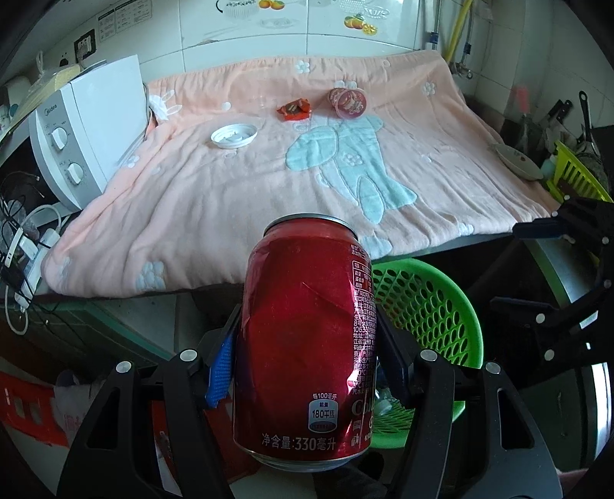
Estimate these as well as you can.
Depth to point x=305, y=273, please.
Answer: The z-distance from the camera to point x=305, y=273 is 92 millimeters.
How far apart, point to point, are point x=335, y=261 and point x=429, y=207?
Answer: As the crow flies, point x=335, y=261 to point x=429, y=207 is 282 millimeters.
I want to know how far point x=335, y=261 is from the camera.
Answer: From the lens, point x=335, y=261 is about 96 millimeters away.
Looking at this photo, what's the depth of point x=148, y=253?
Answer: Along the camera's viewing axis, point x=148, y=253 is 234 millimeters out.
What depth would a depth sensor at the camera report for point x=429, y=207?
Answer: From the viewpoint of this photo, point x=429, y=207 is 315 millimeters away.
